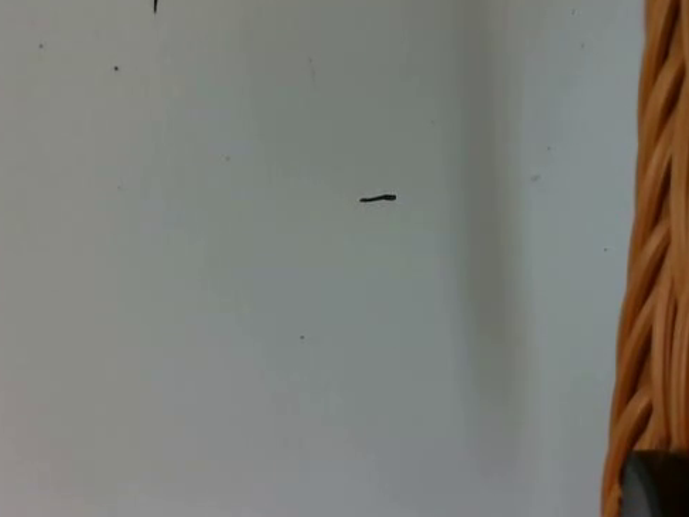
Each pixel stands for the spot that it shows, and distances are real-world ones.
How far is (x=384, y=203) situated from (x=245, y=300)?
0.062 metres

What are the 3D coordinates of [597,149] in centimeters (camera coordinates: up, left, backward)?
(4.4, -10.3, -35.3)

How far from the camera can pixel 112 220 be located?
27.7cm

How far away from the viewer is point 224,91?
0.943 feet

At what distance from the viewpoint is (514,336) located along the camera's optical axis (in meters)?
0.346

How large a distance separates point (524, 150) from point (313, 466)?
14.5 cm

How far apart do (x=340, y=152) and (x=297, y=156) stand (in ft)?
0.053

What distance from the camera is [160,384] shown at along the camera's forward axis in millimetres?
289

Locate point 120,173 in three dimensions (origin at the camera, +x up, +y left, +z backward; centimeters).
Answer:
(2.7, 7.0, -27.7)

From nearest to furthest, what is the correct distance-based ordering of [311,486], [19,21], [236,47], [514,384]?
[19,21] < [236,47] < [311,486] < [514,384]

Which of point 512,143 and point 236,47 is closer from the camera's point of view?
point 236,47

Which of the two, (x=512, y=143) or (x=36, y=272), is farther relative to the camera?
(x=512, y=143)

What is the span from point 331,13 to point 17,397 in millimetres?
161

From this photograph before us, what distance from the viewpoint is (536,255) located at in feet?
1.137

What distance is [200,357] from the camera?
29.4 cm

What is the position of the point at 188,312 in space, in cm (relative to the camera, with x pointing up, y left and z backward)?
(-1.8, 5.2, -29.0)

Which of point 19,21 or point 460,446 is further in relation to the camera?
point 460,446

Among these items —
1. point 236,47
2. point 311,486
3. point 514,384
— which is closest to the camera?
point 236,47

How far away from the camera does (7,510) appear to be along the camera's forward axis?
27.4 centimetres

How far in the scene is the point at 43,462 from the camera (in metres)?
0.277

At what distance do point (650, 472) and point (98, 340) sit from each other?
0.198m

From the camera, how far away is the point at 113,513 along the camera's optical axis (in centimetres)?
28.7

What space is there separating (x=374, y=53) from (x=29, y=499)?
0.187 m
